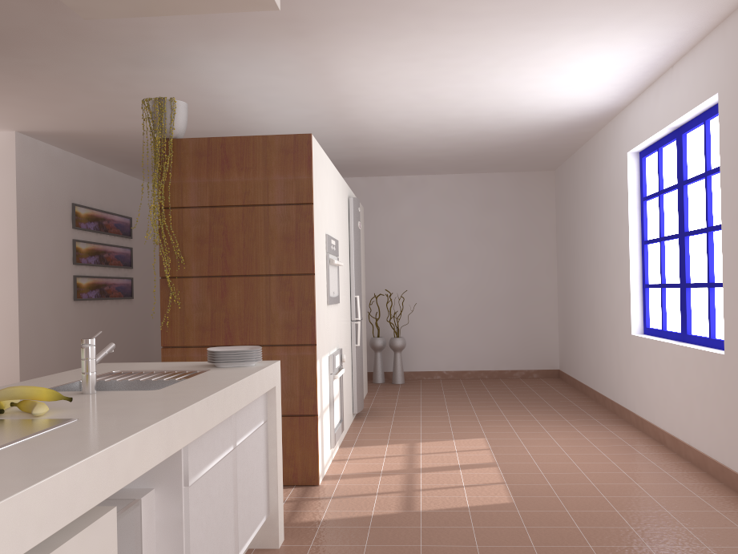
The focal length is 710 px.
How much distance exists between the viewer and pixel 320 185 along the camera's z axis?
435 cm

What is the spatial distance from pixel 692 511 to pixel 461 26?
2.72 meters

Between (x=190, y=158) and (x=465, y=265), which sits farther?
(x=465, y=265)

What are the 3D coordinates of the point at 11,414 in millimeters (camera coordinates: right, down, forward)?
(-935, 358, 1856)

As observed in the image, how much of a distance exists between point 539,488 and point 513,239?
5.09m

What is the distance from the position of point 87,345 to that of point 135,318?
642cm

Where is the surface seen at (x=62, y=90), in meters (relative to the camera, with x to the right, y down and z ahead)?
(-2.07, -1.26, 4.82)

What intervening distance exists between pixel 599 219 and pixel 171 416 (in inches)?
215

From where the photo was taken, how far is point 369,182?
8759mm

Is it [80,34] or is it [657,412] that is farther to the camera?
[657,412]

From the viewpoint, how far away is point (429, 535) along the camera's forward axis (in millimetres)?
3166

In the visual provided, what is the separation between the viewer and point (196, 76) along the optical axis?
15.0 ft

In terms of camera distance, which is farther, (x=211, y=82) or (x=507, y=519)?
(x=211, y=82)

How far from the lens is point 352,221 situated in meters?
6.04

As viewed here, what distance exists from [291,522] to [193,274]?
1.51m

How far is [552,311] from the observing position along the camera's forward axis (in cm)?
857

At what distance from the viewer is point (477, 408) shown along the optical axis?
6.48 metres

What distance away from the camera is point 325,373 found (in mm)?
4397

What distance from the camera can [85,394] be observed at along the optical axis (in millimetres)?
2191

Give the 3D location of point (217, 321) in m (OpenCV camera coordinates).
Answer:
(-0.87, 0.25, 4.07)

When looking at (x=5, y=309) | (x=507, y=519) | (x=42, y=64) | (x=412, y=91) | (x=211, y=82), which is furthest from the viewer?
(x=5, y=309)

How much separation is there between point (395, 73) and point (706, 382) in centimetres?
268

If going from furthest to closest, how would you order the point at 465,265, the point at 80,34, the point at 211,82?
1. the point at 465,265
2. the point at 211,82
3. the point at 80,34
